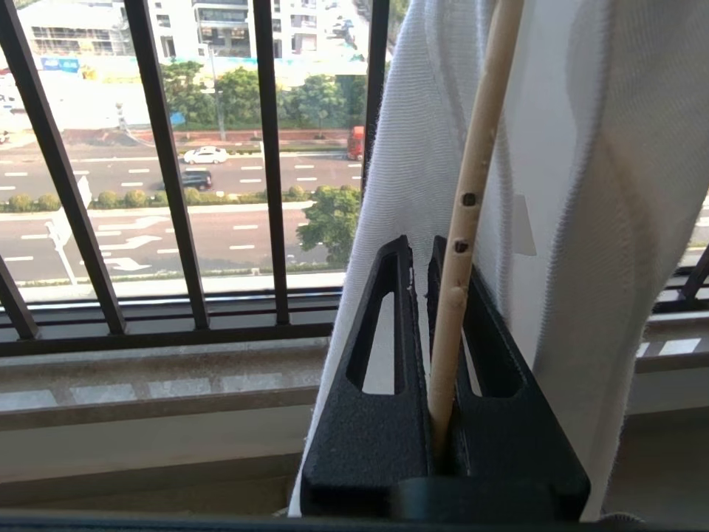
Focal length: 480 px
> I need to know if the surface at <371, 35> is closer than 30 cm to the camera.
no
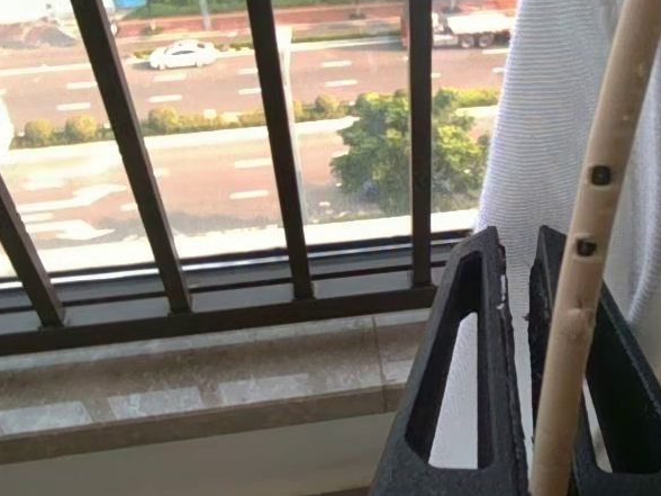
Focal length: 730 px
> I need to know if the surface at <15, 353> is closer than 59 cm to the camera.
no
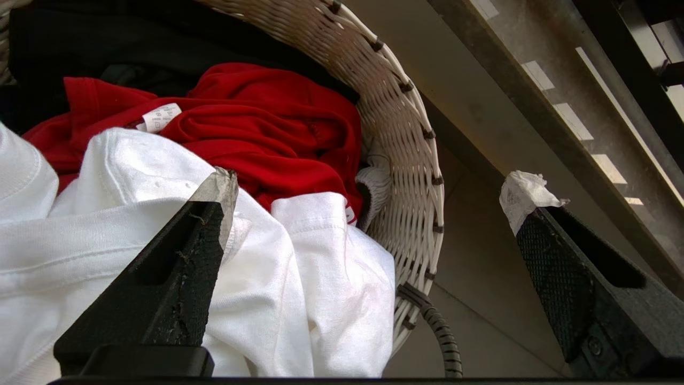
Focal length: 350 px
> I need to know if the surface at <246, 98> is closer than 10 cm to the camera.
no
